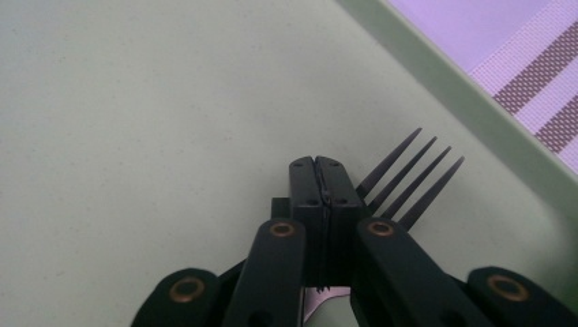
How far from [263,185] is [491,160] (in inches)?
3.60

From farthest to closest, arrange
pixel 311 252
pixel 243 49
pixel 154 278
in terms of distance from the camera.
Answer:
pixel 243 49 → pixel 154 278 → pixel 311 252

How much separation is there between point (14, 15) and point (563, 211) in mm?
242

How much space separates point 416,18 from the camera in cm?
14.0

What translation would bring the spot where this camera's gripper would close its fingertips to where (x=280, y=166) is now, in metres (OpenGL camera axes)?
(-0.012, 0.005, -0.005)

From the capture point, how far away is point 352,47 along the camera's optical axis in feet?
0.43

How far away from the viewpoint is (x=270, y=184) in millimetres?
116

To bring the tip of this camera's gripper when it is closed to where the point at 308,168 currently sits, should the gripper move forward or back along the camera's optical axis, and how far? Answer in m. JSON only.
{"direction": "back", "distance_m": 0.020}

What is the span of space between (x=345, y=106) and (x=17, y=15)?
0.499ft

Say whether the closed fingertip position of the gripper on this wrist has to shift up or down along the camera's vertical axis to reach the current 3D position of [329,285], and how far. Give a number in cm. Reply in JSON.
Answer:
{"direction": "down", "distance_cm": 2.6}

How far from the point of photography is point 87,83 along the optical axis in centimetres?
12.5

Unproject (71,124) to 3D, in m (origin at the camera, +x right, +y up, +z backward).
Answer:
(-0.089, 0.016, -0.121)

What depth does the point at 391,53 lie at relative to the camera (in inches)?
5.04

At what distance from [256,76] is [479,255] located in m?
0.11

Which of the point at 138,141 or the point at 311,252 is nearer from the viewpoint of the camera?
the point at 311,252

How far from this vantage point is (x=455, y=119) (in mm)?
122

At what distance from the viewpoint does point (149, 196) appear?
0.11 metres

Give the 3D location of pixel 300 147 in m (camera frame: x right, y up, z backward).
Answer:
(0.005, 0.006, -0.120)

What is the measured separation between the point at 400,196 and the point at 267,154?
0.06m

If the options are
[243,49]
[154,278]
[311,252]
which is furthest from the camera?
[243,49]

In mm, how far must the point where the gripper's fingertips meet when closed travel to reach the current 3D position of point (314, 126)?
24

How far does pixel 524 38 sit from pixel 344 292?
145 mm

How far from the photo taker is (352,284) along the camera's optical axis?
7.6 cm

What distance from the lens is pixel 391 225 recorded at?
72 mm

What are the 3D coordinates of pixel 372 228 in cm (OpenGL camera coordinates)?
(2.0, -1.6, -7.1)

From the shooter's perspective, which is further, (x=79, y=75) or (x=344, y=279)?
(x=79, y=75)

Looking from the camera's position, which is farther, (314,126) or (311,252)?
(314,126)
